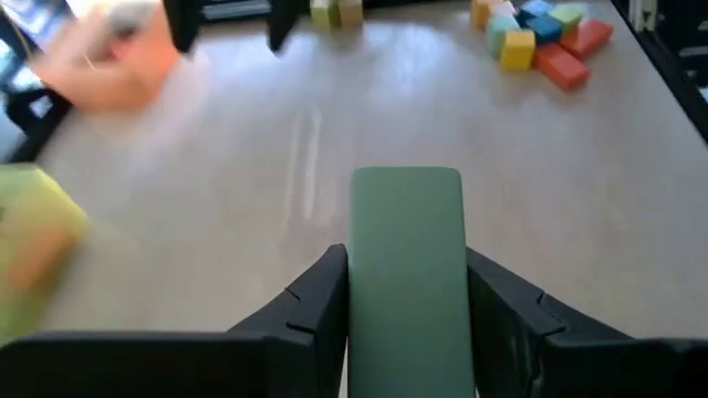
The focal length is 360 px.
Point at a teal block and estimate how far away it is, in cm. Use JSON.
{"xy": [409, 302], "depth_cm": 8.3}
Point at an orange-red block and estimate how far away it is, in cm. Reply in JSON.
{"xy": [561, 66], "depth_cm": 37.9}
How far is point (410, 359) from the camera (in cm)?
7.9
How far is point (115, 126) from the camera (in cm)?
44.3
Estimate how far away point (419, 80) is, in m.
0.417
